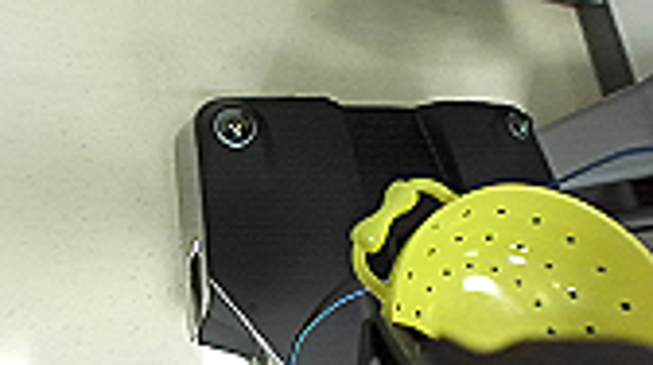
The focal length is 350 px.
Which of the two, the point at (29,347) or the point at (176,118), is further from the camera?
the point at (176,118)
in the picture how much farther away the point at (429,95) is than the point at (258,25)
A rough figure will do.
15 centimetres
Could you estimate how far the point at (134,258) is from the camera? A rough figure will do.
63 centimetres
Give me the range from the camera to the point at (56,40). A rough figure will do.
71 centimetres
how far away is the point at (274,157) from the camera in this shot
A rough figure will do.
49 centimetres
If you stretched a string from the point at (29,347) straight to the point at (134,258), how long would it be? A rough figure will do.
19 centimetres
